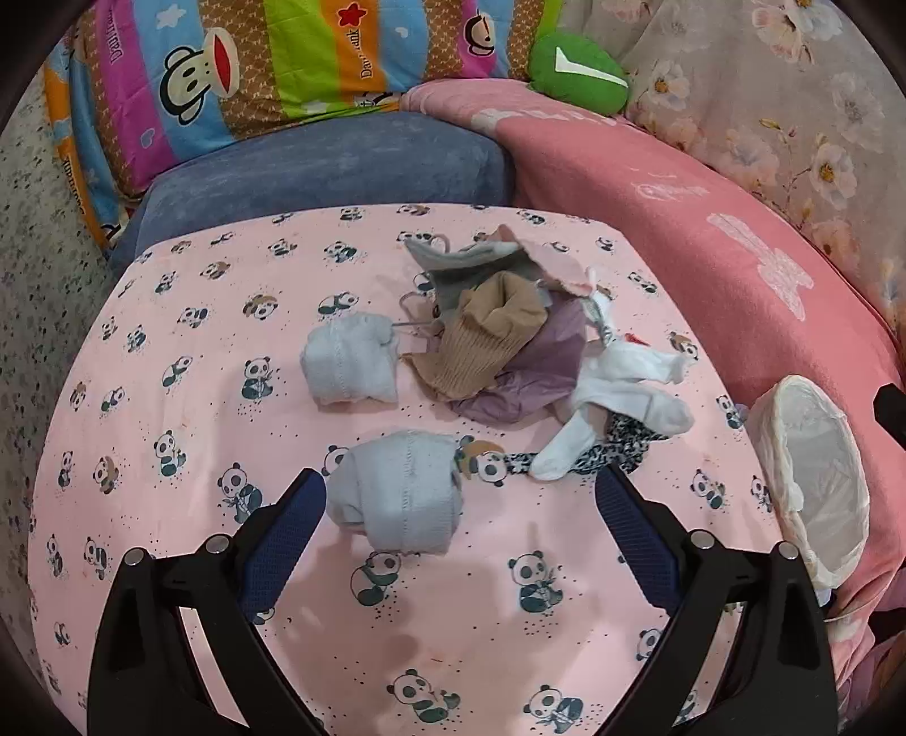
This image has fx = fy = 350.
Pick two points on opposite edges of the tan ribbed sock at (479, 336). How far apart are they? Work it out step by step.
Real size ≈ 8.0 cm
Endpoints: (431, 387), (531, 282)
Apparent size = sqrt((531 - 431)^2 + (387 - 282)^2) = 145 px
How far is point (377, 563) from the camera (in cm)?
15.9
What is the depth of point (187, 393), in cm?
20.0
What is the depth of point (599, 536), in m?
0.18
